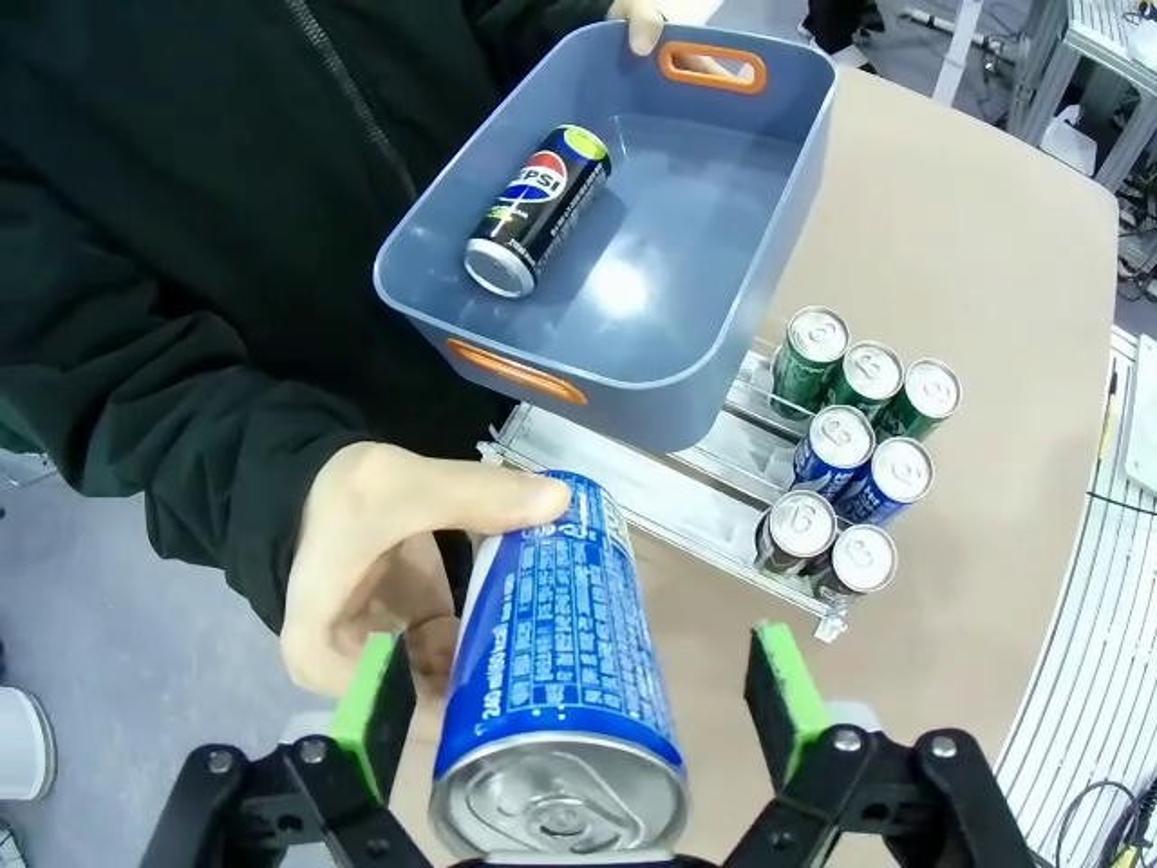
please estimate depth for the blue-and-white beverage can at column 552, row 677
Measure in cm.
The blue-and-white beverage can at column 552, row 677 sits about 11.6 cm away.
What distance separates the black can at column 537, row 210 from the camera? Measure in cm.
Depth: 38.0 cm.
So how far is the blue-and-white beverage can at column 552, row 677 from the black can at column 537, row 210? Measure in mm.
322 mm or so.
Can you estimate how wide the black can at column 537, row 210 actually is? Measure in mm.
46 mm, roughly.
